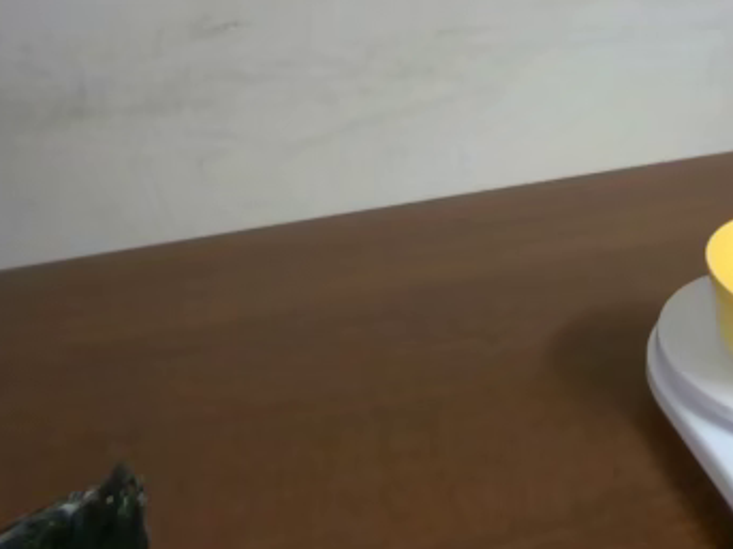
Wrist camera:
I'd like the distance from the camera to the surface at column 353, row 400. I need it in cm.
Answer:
40.0 cm
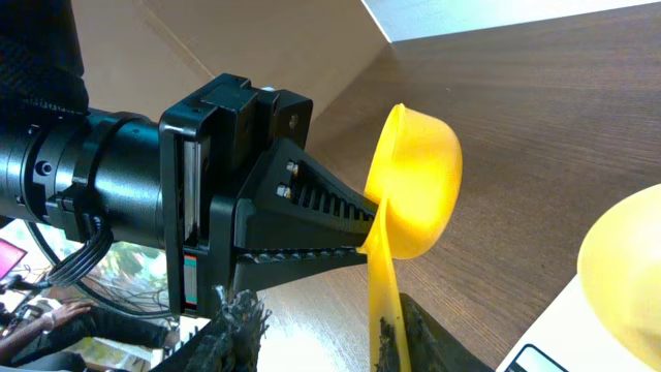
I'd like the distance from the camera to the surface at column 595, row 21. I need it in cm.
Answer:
44.9 cm
